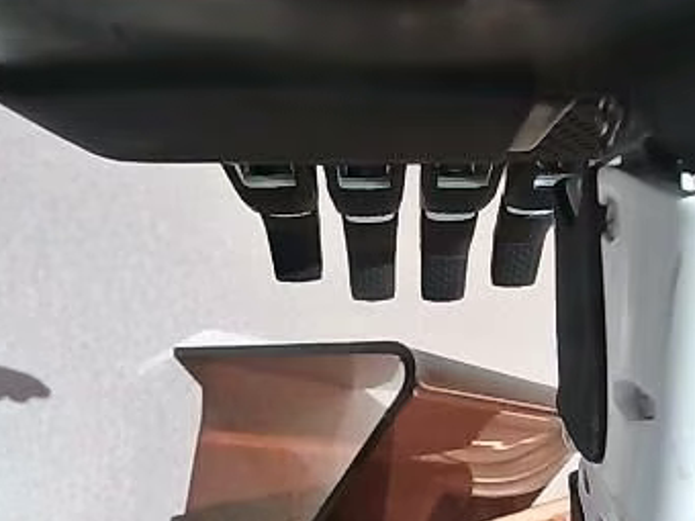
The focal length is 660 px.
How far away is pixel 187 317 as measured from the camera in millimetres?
641

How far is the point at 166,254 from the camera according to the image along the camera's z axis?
64.3cm

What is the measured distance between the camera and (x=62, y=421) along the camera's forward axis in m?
0.548

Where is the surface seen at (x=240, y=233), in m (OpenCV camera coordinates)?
(-0.107, -0.025, 0.702)

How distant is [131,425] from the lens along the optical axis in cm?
58.3

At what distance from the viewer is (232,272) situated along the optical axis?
0.686 metres

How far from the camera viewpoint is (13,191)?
56.7cm

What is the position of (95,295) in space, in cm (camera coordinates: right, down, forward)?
(-21.2, 3.2, 59.0)

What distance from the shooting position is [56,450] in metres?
0.539

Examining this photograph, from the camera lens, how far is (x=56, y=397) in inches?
21.63

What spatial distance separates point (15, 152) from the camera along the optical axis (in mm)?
576

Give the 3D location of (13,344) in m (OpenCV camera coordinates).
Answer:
(-0.256, 0.067, 0.539)
